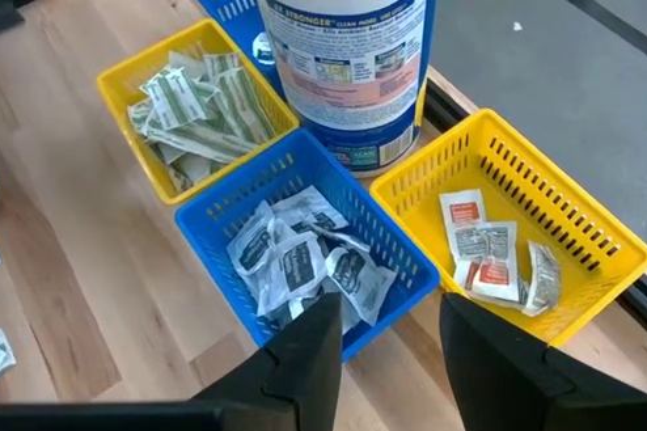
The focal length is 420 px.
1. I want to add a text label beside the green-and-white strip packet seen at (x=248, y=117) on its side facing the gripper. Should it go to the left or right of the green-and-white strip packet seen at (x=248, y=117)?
right
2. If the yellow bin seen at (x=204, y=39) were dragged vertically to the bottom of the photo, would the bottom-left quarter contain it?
yes
